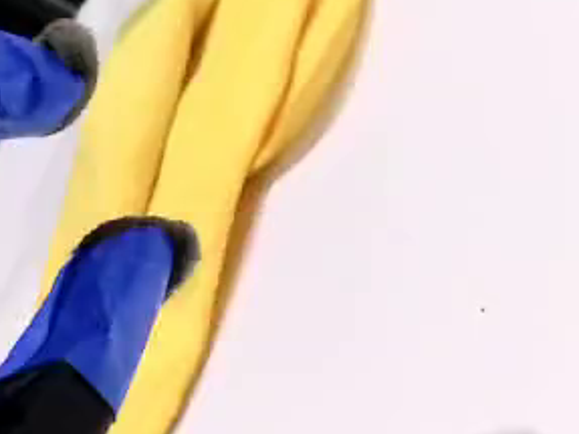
How far apart are the surface at (446, 358) and the surface at (341, 428) in real space, point to point? 33 millimetres
Depth check: which is nearer the camera, the surface at (444, 49) or the surface at (450, 408)? the surface at (450, 408)
Which is closer to the camera if you compare the surface at (374, 297) and the surface at (446, 358)? the surface at (446, 358)
